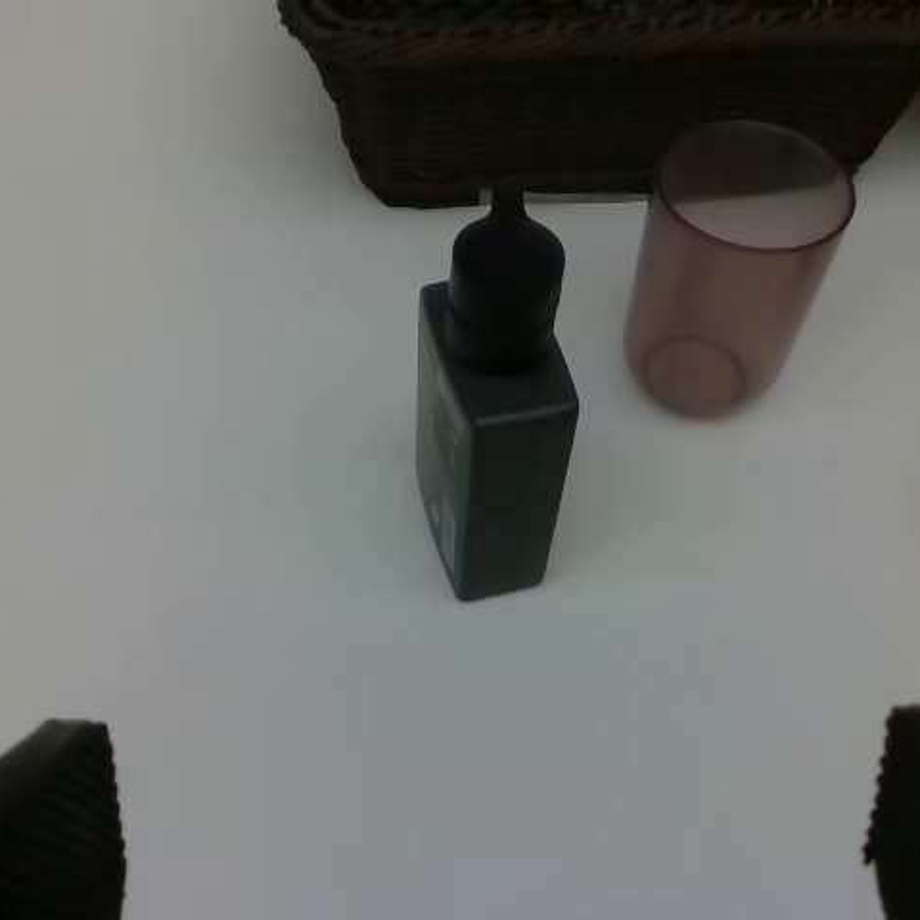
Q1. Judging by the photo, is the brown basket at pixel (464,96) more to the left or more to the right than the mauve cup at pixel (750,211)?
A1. left

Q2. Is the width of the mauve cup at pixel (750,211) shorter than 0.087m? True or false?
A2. true

